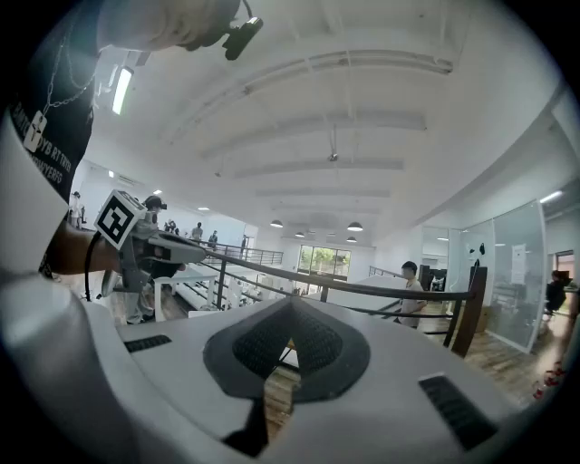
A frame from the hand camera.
Query: Is it the point at (309, 195) or the point at (381, 180) that's closer to the camera?
Result: The point at (381, 180)
Query: Is it the point at (369, 126) or the point at (323, 159) that's closer to the camera?
Result: The point at (369, 126)
Query: Is it the point at (355, 246) or the point at (203, 147) that's closer to the camera?
Result: The point at (203, 147)
Query: depth of the point at (174, 147)
Report lengths in cm.
Result: Around 313 cm
Query: how far is the point at (381, 180) from the point at (309, 195) in real life
Report lengths in cm.
Result: Around 277 cm
